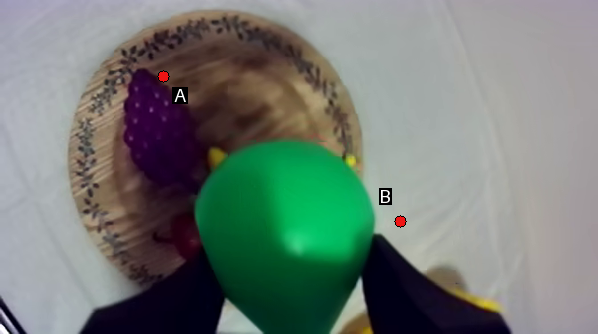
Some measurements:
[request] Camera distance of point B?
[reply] Close to 41.5cm.
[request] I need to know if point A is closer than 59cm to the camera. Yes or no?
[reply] yes
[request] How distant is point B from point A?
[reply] approx 31.8cm
